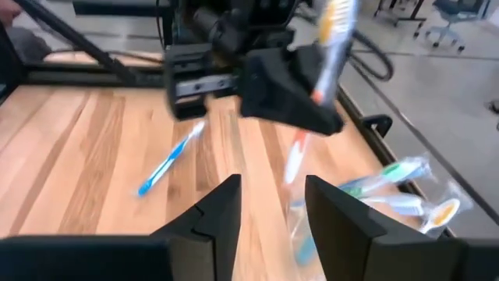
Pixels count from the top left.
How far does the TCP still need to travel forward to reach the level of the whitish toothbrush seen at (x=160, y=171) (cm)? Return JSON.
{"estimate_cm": 27}
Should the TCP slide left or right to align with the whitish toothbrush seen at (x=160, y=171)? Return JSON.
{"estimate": "left"}
